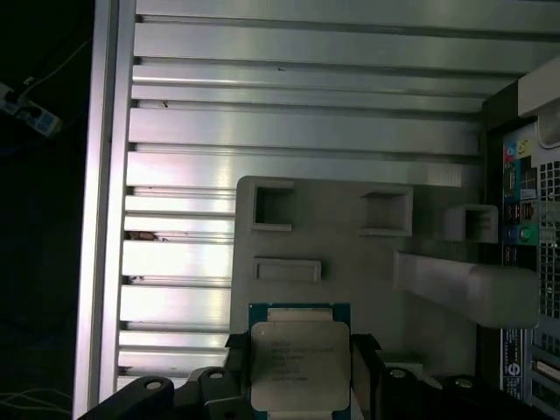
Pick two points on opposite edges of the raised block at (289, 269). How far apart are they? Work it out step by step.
True size ≈ 5.5 cm
Edges: (255, 268), (321, 271)
Size in the image = √((321 - 255)² + (271 - 268)²) = 66 px
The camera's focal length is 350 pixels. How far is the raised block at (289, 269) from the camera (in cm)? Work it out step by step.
Depth = focal length × true size / size in the image = 350 × 5.5 / 66 = 29.2 cm
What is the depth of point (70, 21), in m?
1.15
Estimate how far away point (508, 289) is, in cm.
16.6
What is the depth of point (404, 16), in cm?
32.1
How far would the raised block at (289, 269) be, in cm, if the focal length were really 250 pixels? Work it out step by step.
Depth = focal length × true size / size in the image = 250 × 5.5 / 66 = 20.8 cm
